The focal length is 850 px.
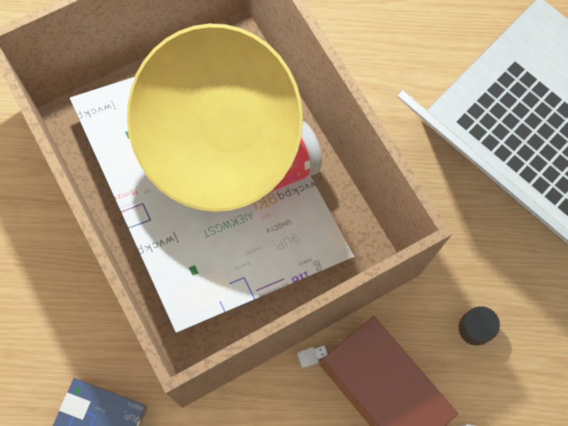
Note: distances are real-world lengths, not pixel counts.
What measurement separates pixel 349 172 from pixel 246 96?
0.183 meters

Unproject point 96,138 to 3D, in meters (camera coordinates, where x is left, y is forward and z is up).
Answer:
(0.207, 0.936, 0.083)

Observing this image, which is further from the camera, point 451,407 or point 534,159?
point 534,159

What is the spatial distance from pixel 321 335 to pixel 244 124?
0.819 ft

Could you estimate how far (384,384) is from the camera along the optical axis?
86.8 centimetres

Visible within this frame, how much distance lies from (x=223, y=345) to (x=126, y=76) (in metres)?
0.344

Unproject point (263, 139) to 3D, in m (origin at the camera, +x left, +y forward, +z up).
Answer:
(0.021, 0.854, 0.074)

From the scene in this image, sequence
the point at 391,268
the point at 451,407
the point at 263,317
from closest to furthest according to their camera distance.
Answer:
the point at 391,268, the point at 451,407, the point at 263,317

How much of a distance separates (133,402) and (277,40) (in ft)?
1.434

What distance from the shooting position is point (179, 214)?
91.3 cm

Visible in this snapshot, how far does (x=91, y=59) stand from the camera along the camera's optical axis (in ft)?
3.177

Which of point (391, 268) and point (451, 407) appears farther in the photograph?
point (451, 407)

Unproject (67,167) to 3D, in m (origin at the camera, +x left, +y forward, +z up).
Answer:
(0.248, 0.971, 0.052)

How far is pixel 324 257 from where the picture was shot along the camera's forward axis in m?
0.918

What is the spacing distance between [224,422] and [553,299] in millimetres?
390

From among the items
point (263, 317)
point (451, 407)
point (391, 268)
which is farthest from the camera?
point (263, 317)

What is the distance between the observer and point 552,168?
98.4cm

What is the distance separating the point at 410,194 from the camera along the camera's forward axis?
32.29 inches

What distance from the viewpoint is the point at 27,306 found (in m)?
0.932

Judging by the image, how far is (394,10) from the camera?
1056 mm

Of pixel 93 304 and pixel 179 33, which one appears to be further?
pixel 93 304

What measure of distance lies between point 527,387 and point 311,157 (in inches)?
13.52

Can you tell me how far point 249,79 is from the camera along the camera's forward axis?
0.849m
